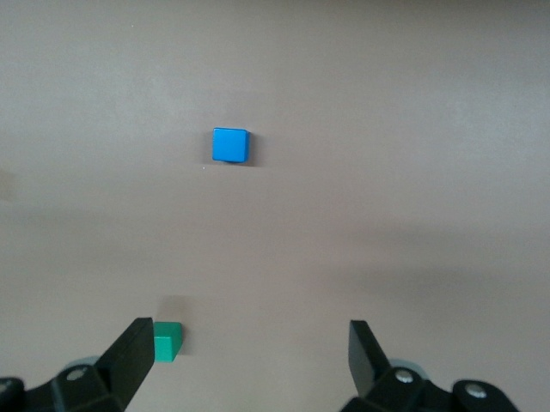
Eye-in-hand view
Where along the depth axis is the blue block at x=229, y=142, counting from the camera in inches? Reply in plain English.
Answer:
Roughly 19.9 in from the viewpoint.
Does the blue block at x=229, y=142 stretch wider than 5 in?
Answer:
no
